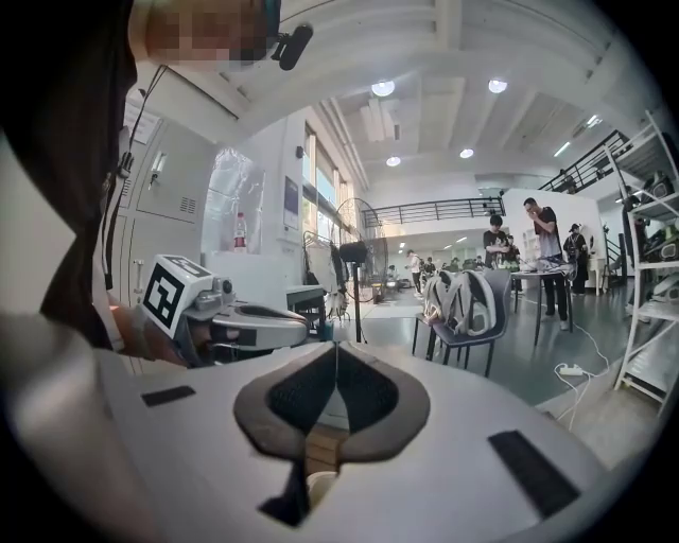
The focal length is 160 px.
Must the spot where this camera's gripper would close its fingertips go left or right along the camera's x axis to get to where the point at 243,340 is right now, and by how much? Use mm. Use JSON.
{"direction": "left", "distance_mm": 90}

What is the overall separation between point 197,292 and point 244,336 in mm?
69

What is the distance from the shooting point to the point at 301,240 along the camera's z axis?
7.070ft

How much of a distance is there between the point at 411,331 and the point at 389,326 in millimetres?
395

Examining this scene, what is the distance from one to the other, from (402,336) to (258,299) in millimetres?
1843

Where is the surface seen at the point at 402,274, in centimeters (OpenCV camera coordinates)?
(214.0, 31.9, 523.1)

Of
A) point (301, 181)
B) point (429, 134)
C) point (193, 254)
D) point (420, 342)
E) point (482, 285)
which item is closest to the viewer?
point (193, 254)

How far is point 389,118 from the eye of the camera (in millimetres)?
3302

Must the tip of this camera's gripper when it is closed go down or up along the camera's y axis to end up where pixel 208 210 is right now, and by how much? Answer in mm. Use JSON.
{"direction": "up", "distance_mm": 332}

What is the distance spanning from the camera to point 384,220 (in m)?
5.691

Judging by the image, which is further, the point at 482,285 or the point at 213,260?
the point at 482,285

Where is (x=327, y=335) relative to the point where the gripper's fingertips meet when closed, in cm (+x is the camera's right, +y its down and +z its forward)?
(-13.7, 77.6, 167.0)

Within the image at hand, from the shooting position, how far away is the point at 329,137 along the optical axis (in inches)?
136.28

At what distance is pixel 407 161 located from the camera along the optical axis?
4.998 meters

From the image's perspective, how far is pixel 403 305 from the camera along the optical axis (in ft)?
11.895

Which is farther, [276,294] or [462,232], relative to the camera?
[462,232]

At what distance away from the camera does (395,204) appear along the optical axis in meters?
5.537

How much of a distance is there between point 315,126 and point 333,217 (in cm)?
230.0

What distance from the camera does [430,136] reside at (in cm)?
395.1

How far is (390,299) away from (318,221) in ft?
9.817

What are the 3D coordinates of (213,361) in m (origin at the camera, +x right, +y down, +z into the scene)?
(-0.141, 0.108, 0.136)

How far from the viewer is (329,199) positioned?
421.1 cm

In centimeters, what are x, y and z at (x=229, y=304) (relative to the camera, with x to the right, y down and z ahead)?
(-13.9, 5.1, 17.7)

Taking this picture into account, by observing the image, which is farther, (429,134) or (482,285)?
(429,134)

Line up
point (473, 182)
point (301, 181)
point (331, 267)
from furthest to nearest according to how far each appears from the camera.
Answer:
1. point (473, 182)
2. point (331, 267)
3. point (301, 181)

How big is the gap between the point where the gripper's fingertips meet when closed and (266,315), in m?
0.126

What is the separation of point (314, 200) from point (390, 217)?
3501 mm
